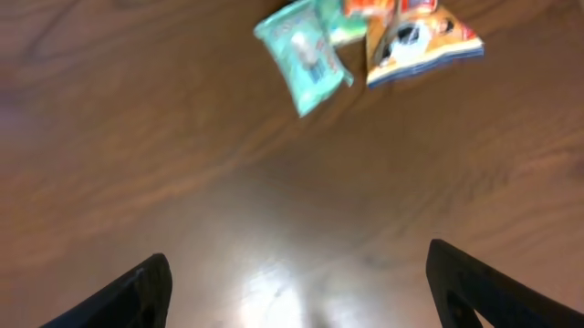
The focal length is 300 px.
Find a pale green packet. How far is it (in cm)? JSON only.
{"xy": [290, 33], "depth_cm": 35.4}
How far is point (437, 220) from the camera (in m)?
0.404
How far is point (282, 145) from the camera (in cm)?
39.4
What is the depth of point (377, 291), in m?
0.409
